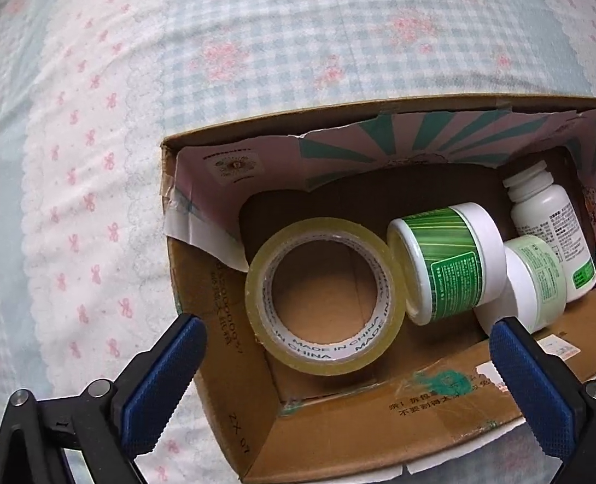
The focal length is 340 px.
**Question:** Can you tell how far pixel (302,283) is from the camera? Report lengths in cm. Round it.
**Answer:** About 23 centimeters

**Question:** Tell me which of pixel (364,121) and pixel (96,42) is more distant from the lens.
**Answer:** Pixel (96,42)

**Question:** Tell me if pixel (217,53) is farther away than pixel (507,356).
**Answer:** Yes

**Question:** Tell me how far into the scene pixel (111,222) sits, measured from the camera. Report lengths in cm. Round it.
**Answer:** About 24 centimeters

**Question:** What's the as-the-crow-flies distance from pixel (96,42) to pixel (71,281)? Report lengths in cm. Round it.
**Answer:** About 24 centimeters

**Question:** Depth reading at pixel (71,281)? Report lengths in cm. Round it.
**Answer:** About 24 centimeters

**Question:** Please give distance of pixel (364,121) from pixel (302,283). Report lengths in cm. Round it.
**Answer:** About 12 centimeters

